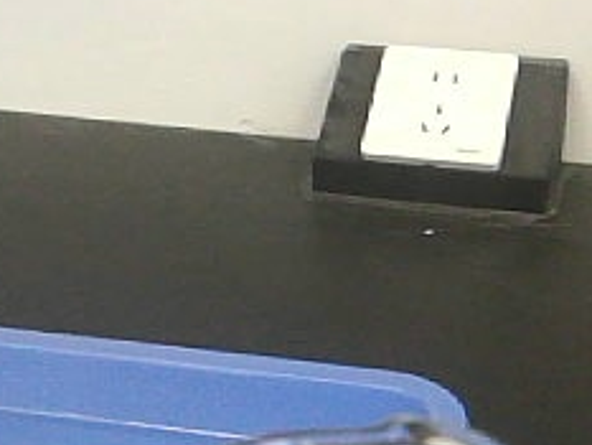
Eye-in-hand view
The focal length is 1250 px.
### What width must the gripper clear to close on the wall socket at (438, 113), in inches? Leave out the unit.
3.4

